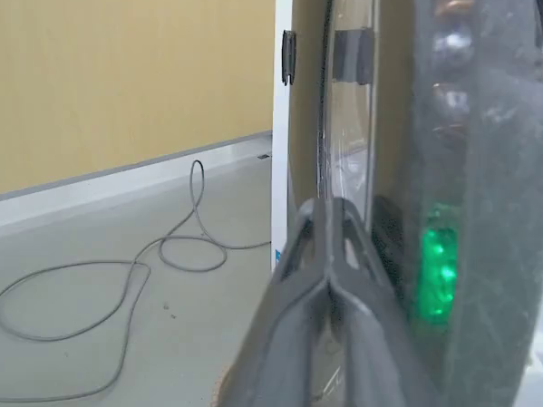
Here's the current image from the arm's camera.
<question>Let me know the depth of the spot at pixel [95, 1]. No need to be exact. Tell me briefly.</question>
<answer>Roughly 0.93 m from the viewpoint.</answer>
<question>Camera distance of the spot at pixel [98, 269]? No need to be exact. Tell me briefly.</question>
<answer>Maybe 0.92 m.</answer>
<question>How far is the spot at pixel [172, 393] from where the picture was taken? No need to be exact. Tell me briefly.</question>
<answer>I'd say 0.68 m.</answer>
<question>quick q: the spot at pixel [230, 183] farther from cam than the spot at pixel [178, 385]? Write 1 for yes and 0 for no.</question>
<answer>1</answer>
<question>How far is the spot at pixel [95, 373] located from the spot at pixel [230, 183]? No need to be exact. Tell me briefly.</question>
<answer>Roughly 0.63 m.</answer>
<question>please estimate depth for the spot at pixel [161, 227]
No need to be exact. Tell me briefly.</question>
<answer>About 1.06 m from the camera.</answer>
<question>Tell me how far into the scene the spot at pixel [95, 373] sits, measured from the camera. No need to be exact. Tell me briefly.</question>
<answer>About 0.71 m.</answer>
